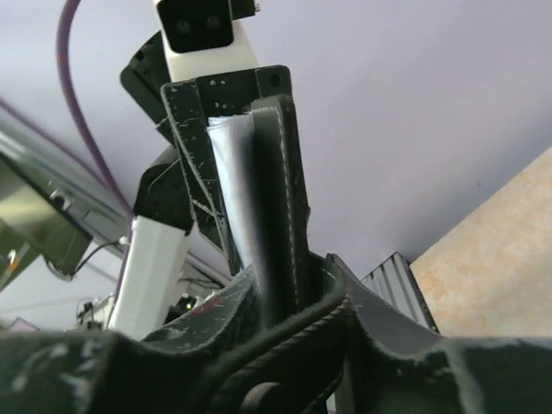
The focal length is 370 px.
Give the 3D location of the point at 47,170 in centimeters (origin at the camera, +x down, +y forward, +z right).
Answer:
(-6.6, 70.3, -40.9)

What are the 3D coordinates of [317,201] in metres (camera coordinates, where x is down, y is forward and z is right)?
(-0.011, 0.736, 0.084)

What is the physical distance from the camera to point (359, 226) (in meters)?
0.76

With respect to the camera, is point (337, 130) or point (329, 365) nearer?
point (329, 365)

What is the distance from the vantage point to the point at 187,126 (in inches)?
8.95

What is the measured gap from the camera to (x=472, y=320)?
52.3 cm

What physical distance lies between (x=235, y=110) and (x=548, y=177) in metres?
0.56

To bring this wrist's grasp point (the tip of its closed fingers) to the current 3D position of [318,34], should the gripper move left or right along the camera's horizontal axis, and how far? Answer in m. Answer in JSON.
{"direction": "right", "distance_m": 0.061}

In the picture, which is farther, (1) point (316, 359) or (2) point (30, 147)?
(2) point (30, 147)

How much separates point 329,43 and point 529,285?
474mm

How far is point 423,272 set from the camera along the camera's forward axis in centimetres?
66.8

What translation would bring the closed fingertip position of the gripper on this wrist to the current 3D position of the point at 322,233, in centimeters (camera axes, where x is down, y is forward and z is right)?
(3.3, 61.9, 8.8)

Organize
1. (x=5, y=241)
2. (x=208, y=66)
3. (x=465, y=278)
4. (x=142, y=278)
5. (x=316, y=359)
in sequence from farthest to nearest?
(x=5, y=241), (x=465, y=278), (x=142, y=278), (x=208, y=66), (x=316, y=359)

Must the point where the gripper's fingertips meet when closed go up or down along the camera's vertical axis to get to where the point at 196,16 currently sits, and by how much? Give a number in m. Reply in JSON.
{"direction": "up", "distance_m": 0.136}

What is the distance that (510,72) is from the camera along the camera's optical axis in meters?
0.60

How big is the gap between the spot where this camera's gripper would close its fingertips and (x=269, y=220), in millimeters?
37

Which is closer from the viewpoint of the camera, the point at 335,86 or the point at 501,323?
the point at 501,323

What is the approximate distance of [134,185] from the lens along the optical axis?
732mm

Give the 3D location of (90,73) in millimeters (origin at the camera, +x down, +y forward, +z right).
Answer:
(-222, 647, -306)

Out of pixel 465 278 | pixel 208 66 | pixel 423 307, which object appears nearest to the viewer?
pixel 208 66

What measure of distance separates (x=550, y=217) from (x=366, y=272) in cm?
38.0

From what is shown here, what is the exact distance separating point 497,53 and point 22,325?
381.0cm

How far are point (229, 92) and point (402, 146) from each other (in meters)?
0.51

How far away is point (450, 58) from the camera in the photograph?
601 mm

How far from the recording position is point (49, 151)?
705 mm

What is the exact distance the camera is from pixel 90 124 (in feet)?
2.25

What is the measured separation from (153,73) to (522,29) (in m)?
0.59
